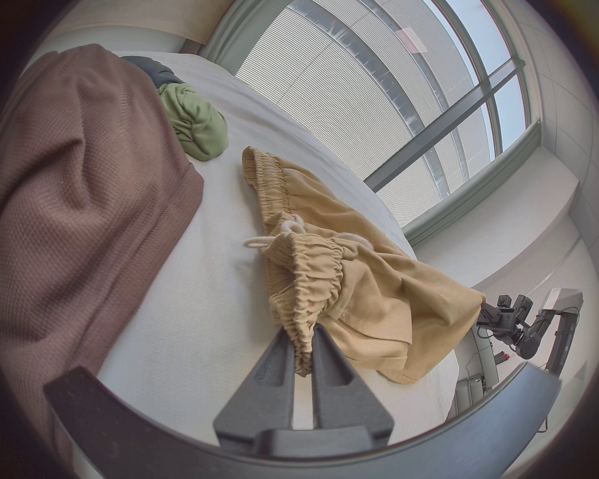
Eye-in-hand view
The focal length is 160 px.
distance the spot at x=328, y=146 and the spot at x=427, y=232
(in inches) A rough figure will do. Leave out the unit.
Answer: 58
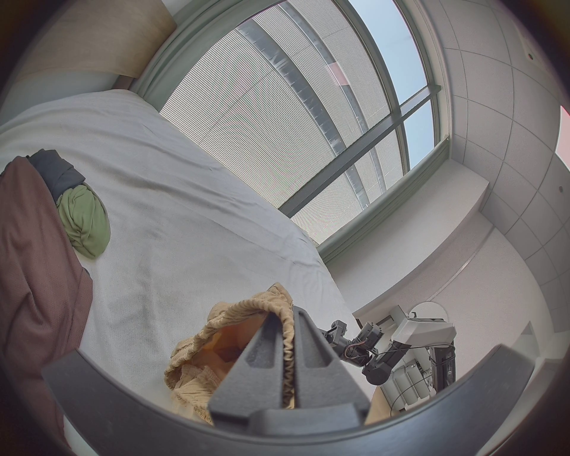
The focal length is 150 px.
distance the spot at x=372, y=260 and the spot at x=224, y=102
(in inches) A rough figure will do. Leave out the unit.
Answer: 90
